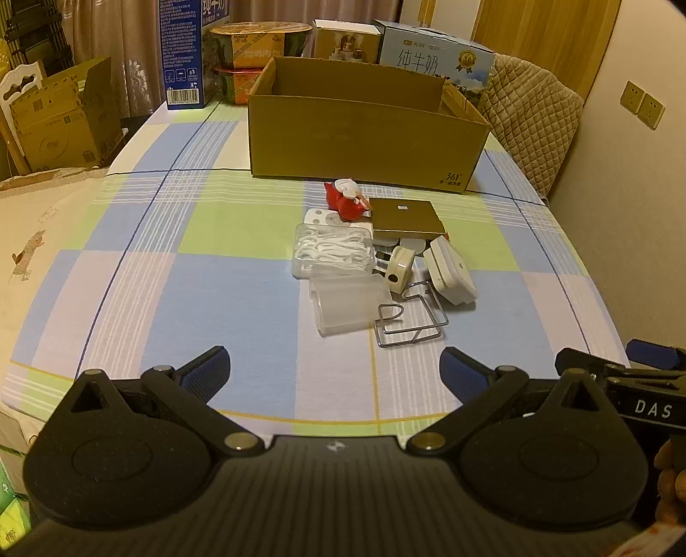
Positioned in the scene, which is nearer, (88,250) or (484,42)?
(88,250)

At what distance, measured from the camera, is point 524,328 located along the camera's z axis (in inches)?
12.73

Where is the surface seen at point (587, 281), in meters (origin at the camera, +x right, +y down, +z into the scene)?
(0.396, 0.016, 0.387)

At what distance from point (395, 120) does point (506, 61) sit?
0.582 m

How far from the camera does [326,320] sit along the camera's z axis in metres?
0.302

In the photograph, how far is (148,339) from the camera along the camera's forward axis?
10.44 inches

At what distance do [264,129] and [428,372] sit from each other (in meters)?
0.347

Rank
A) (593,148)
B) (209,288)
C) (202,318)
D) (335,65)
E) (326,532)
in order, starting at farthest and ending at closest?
(593,148), (335,65), (209,288), (202,318), (326,532)

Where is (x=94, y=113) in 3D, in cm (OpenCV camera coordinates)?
(-88.8, -58.2, 81.7)

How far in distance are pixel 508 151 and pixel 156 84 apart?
1.696 m

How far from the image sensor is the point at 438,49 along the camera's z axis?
20.79 inches

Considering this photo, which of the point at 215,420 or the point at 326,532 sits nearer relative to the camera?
the point at 326,532

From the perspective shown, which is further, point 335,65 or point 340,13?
point 340,13

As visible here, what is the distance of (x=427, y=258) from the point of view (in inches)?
12.79

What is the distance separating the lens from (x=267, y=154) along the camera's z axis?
0.411 meters

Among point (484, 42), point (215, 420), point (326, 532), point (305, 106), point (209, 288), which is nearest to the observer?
point (326, 532)

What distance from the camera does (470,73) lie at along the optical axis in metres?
0.575

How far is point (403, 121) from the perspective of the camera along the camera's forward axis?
37.5 centimetres

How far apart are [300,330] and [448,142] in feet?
1.047

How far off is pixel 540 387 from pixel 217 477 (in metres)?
0.091

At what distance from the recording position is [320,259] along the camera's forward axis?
32.6 centimetres

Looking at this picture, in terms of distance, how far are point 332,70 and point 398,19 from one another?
1101 millimetres

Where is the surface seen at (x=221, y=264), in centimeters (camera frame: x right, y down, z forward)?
(-12.5, -0.8, 33.5)
